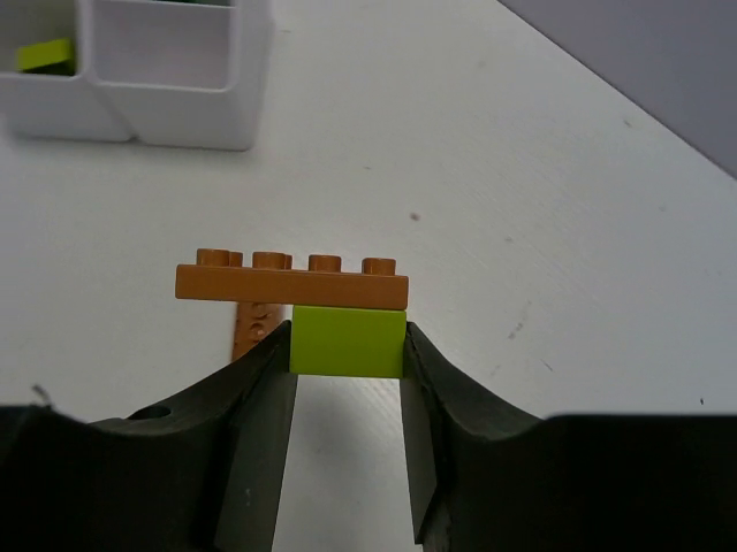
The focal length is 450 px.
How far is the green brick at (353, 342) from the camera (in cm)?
12.6
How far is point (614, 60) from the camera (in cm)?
37.8
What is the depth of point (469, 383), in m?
0.096
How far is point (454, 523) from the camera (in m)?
0.070
